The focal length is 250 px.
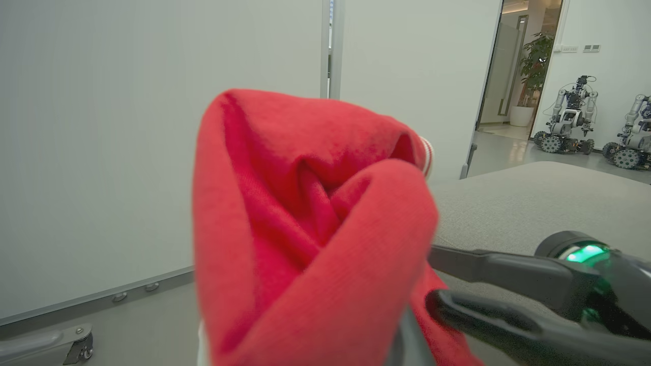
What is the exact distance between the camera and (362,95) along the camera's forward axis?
3.095 feet

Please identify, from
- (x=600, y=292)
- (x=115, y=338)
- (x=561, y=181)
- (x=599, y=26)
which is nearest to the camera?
(x=600, y=292)

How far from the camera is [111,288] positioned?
67.3 cm

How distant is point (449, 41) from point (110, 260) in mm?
1485

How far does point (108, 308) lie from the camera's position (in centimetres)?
69.9

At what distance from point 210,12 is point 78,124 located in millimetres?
405

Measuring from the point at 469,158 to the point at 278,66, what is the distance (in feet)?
4.265

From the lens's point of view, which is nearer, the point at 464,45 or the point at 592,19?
the point at 464,45

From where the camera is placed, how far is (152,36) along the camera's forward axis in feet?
1.833

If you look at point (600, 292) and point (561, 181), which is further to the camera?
point (561, 181)

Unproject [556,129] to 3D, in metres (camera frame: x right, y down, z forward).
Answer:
(2.872, -0.555, 3.007)

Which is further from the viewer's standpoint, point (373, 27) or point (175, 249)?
point (373, 27)

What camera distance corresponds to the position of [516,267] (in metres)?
0.114

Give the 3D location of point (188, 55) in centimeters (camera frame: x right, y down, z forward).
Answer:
(-34.5, -29.9, 61.1)

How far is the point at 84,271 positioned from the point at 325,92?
0.869 m

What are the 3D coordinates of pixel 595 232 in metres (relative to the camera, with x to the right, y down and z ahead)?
(0.569, 0.124, 0.497)

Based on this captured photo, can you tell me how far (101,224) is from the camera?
2.022ft

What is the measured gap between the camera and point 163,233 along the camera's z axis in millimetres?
708

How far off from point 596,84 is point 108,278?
470.9cm

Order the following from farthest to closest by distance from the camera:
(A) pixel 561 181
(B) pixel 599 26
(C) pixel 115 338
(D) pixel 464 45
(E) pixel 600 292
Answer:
(B) pixel 599 26, (D) pixel 464 45, (A) pixel 561 181, (C) pixel 115 338, (E) pixel 600 292

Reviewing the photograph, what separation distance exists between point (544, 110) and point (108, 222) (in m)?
4.608

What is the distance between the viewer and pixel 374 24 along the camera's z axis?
87.5 cm

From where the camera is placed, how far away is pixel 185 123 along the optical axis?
2.151 feet
